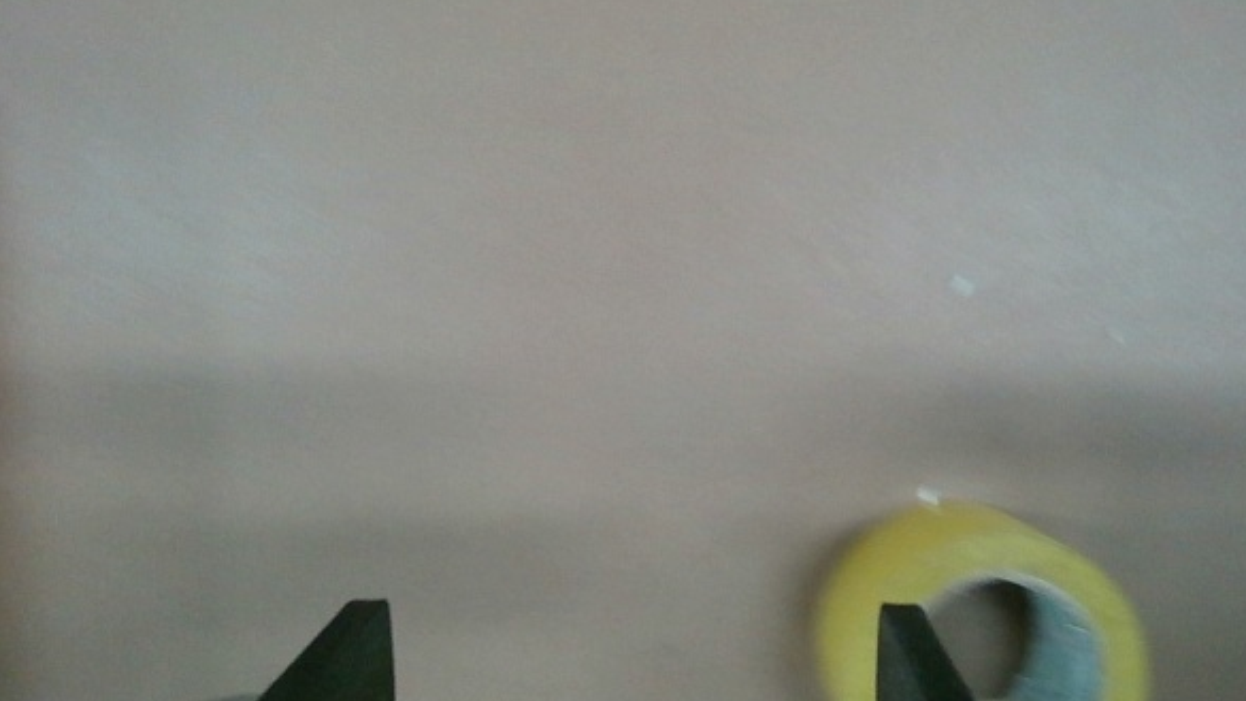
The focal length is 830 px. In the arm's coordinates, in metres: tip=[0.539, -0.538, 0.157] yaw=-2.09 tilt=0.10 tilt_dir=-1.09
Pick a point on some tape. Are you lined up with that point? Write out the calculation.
Tape: at (982, 638)
Spot straight below the gripper: (640, 495)
Error right in the image: about 0.136 m
Error up in the image: about -0.061 m
Image right, in the arm's axes = (cos(yaw), sin(yaw)) = (cos(-2.09), sin(-2.09)) = (-0.496, -0.868)
Image up, in the arm's axes = (-sin(yaw), cos(yaw)) = (0.868, -0.496)
Move = error right * image right + error up * image up = 0.136 * (-0.496, -0.868) + (-0.061) * (0.868, -0.496) = (-0.120, -0.088) m
New position = tip + move = (0.539, -0.538) + (-0.120, -0.088) = (0.419, -0.626) m
Length of the move = sqrt((-0.120)^2 + (-0.088)^2) = 0.149 m
Lined up (within 0.02 m)? 0.149 >= 0.02, so no
